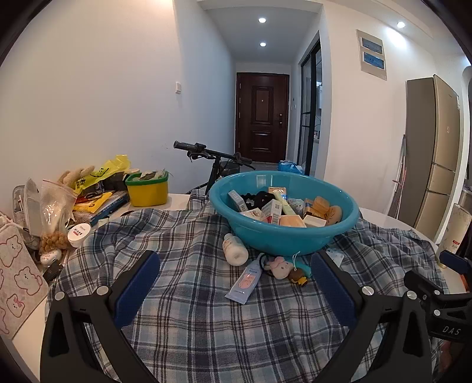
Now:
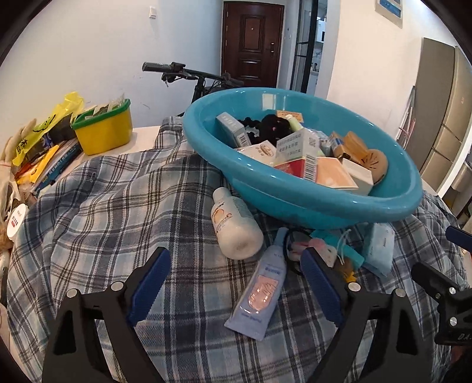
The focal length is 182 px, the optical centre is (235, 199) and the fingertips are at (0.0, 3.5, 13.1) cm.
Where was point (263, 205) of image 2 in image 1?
[250, 240]
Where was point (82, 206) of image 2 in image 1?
[137, 236]
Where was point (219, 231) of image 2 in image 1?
[226, 250]
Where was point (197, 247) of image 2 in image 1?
[214, 259]
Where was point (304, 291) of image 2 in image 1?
[272, 285]
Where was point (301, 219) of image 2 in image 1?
[270, 246]
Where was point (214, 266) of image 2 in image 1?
[222, 269]
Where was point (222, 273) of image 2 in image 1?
[226, 273]
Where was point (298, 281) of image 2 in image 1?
[269, 280]
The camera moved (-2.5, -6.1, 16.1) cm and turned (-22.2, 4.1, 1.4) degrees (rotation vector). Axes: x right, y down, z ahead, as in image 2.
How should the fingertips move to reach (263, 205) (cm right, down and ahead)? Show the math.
In image 1: (250, 240)
Lens distortion: too large to triangulate
Depth by eye ≈ 18.4 cm
Right of the camera = (x - centre x) · depth / focal length = (263 - 235) · 18.4 / 182 = 2.8 cm
Down from the camera = (y - centre y) · depth / focal length = (205 - 199) · 18.4 / 182 = 0.6 cm
From the fingertips = (right, down, depth) - fingertips = (2.8, 0.6, 18.4) - (0.0, 3.5, 13.1) = (2.8, -2.9, 5.3) cm
Between the fingers? no
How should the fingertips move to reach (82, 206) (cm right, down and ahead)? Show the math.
In image 1: (137, 236)
Lens distortion: too large to triangulate
Depth by eye ≈ 19.9 cm
Right of the camera ≈ -22.8 cm
Down from the camera ≈ 1.2 cm
From the fingertips = (right, down, depth) - fingertips = (-22.8, 1.2, 19.9) - (0.0, 3.5, 13.1) = (-22.8, -2.3, 6.8) cm
Between the fingers? no
